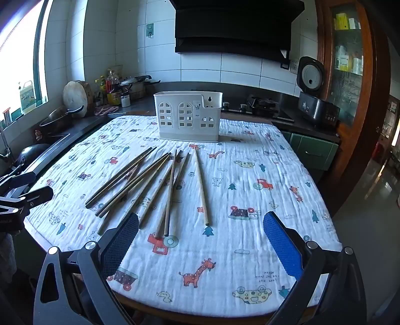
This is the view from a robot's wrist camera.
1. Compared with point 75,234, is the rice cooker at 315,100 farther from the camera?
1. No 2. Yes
2.
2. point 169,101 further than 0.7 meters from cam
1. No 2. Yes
1.
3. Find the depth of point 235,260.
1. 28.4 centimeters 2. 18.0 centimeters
2.
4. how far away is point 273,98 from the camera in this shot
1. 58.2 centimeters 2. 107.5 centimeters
2.
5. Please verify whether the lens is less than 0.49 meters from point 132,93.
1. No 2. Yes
1.
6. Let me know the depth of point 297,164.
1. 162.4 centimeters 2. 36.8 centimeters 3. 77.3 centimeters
2.
